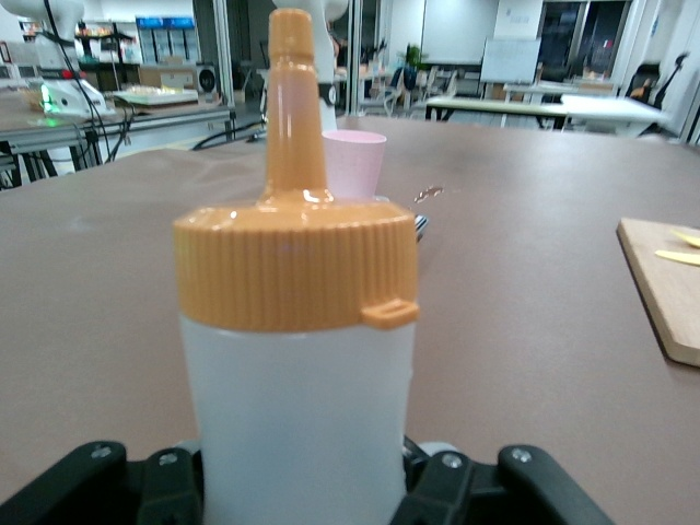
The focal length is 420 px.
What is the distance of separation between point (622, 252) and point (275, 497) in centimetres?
56.3

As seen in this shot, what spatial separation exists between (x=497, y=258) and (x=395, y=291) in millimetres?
437

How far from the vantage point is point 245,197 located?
66.0cm

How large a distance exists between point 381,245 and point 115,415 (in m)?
0.254

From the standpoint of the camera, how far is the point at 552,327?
1.190 ft

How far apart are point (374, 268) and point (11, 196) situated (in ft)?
2.511

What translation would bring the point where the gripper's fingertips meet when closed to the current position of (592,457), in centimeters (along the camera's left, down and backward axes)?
(-14.9, 5.2, -7.9)

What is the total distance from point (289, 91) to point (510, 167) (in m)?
0.930

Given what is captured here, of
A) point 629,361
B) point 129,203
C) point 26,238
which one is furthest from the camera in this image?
point 129,203

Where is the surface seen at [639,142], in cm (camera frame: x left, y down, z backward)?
(-90.5, -38.4, -132.3)

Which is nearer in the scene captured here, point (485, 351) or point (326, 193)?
point (326, 193)

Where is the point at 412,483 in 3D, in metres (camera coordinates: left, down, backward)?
(-0.015, 0.056, -0.108)

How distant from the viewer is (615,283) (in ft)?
1.450

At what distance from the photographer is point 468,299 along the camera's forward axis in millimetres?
402

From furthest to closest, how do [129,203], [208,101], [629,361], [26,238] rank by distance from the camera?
[208,101] > [129,203] > [26,238] > [629,361]

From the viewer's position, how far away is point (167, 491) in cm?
9.6

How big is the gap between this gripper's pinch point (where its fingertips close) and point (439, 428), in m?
0.121

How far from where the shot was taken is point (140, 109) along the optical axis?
1678mm

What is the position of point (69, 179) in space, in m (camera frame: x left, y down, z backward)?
(0.486, -0.145, -0.721)

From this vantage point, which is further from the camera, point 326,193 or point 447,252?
point 447,252

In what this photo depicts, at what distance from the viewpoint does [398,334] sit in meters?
0.083

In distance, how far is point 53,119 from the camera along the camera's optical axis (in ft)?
4.501

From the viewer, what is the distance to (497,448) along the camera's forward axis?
245 millimetres

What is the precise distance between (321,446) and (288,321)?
0.087 ft

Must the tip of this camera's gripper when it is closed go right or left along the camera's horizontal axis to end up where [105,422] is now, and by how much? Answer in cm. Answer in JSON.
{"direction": "left", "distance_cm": 13.8}

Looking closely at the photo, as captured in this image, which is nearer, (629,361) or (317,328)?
(317,328)

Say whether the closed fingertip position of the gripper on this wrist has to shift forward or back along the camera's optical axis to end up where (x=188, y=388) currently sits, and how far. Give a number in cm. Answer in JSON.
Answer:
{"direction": "forward", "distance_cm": 11.8}
